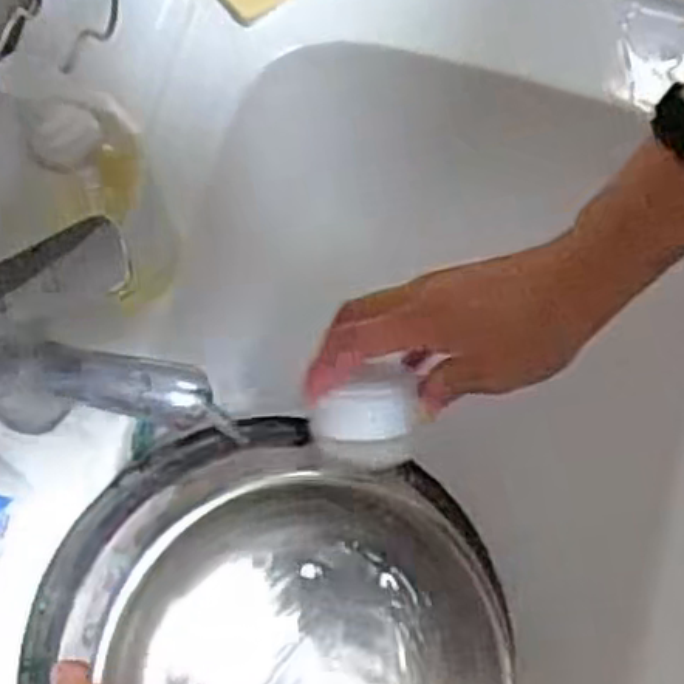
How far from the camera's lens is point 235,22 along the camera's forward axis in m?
0.620

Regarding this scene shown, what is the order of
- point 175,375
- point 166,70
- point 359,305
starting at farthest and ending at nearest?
point 166,70, point 359,305, point 175,375

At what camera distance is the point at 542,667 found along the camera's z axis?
0.570 metres

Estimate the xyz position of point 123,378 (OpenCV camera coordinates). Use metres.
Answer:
(-0.099, 0.016, 0.448)

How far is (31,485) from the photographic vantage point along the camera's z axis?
1.827 feet

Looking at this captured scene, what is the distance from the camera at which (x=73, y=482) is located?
56.4 centimetres

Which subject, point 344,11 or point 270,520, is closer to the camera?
point 270,520

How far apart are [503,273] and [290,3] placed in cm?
23.3

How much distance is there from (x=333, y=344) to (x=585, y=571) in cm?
19.6

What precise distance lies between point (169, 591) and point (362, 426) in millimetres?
140

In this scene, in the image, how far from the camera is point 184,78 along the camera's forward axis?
0.620 meters

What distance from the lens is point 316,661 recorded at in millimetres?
569

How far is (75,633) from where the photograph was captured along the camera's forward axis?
21.19 inches

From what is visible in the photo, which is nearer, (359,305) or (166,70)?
(359,305)

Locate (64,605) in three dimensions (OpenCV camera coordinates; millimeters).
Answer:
(-150, 142, 544)

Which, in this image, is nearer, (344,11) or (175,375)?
(175,375)

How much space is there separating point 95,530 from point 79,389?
13.8 centimetres

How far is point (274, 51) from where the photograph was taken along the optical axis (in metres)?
0.626

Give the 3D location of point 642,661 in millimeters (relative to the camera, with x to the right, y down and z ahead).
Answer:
(163, 173, 564)

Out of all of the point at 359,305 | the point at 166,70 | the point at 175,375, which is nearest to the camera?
the point at 175,375

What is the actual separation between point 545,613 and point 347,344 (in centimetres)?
19.2

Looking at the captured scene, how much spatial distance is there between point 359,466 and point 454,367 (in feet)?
0.242

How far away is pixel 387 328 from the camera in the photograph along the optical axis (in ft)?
1.760
